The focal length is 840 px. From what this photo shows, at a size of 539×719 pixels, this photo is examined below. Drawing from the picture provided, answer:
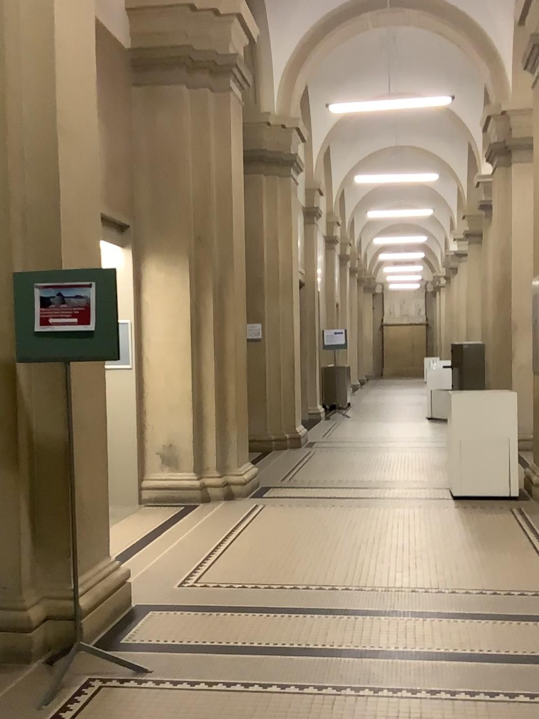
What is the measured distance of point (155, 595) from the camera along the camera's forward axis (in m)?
4.75

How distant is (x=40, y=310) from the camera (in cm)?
374

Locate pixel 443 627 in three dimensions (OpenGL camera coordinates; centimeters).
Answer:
(88, -135, -419)

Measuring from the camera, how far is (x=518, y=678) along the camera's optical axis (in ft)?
11.5

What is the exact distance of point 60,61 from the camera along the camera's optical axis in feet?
13.9

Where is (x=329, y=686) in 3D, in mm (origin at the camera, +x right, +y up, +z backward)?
(252, -1383, -3512)

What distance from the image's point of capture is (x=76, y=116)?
4.32 m

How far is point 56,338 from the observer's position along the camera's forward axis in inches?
146

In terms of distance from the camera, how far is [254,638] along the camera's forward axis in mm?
4096

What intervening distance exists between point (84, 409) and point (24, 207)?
1.02 meters

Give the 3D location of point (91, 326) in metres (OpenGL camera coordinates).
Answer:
(-0.78, 0.14, -3.73)

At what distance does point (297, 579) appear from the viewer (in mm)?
4915

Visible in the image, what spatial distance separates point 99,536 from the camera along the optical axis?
13.7 feet
